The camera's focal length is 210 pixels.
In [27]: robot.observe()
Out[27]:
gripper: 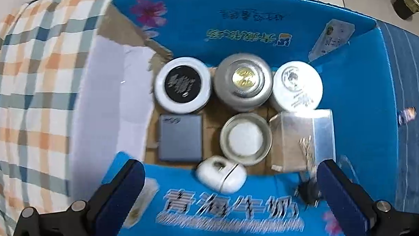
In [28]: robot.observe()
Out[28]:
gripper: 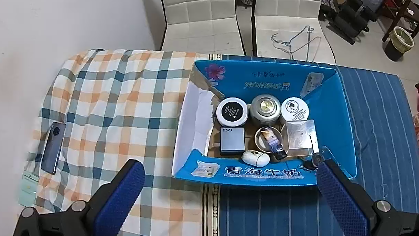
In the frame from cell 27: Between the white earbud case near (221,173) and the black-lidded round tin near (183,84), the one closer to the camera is the white earbud case.
